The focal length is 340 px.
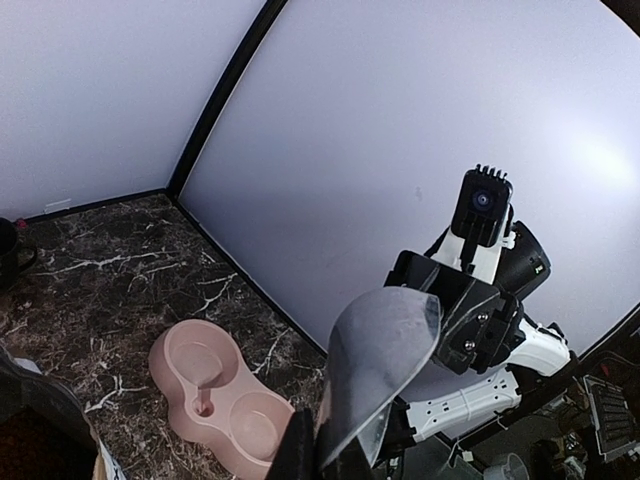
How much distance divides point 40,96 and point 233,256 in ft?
1.943

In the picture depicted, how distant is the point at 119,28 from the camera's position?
0.438 metres

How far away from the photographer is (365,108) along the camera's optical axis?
639mm

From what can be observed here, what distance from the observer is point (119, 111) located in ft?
1.883

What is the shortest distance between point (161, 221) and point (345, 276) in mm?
443

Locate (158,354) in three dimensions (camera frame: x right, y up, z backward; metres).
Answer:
(-0.239, -0.176, -0.480)

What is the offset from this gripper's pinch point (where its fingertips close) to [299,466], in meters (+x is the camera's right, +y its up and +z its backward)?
(-0.005, 0.006, 0.029)

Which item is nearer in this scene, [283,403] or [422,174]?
[283,403]

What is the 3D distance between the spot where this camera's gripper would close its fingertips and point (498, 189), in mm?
187

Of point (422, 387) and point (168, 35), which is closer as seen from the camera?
point (168, 35)

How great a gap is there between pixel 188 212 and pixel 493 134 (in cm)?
76.5

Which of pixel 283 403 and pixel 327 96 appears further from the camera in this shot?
pixel 327 96

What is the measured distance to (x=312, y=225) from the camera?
0.748 metres

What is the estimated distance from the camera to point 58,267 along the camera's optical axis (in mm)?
498

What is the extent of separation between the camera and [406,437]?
484mm

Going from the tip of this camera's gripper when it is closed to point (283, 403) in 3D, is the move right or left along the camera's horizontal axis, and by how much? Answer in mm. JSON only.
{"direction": "left", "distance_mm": 49}

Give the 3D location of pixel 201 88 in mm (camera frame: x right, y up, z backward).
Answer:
(-256, 354, -717)

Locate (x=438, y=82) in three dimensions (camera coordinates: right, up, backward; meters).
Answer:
(0.237, 0.296, -0.566)

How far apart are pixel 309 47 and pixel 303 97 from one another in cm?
11.4

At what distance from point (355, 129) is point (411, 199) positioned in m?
0.178

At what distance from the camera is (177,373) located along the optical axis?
0.459 meters

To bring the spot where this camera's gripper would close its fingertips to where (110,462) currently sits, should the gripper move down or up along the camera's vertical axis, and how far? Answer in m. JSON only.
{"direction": "down", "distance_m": 0.088}

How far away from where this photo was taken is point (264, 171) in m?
0.771

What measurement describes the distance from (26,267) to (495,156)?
0.843m

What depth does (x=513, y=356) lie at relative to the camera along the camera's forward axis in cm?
36.4
